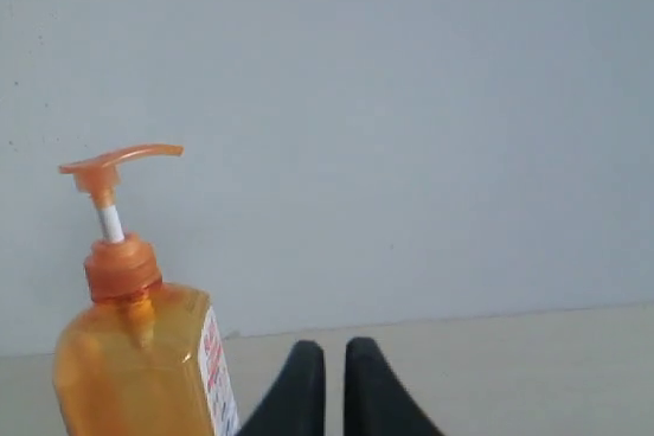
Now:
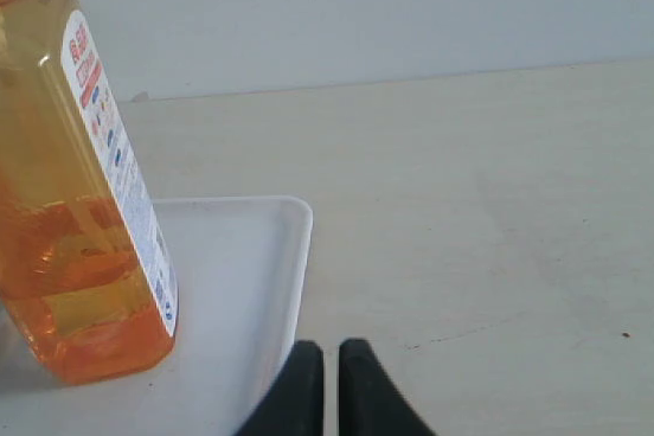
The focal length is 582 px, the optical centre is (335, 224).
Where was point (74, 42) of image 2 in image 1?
[206, 336]
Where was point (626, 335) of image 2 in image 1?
out of view
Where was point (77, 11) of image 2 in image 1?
[210, 308]
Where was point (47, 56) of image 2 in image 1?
[189, 355]
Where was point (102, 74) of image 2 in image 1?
[221, 353]
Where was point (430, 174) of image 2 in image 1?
[511, 421]
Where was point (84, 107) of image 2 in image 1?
[209, 390]
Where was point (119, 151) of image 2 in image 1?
[229, 419]
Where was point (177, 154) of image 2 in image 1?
hidden
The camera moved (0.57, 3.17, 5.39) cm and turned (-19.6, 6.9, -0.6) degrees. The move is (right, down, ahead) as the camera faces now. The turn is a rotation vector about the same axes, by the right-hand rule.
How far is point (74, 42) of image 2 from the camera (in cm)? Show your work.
In image 1: (206, 336)
Lens distortion: small
Corrected for the turn = (206, 336) rotated by (19.6, -6.9, 0.6) degrees = (130, 133)
Disparity in y = 133 − 42 = 91 px
Pixels from centre = 133 − 224 = -91 px
Depth = (focal length × move down − pixels from centre × move ahead) / disparity = (582 × 3.17 − (-91) × 5.39) / 91 = (1844.94 − (-490.49)) / 91 = 2335.43 / 91 = 25.7 cm
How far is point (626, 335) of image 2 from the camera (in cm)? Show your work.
In image 1: out of view, so can't triangulate
Estimated depth ≈ 34.8 cm
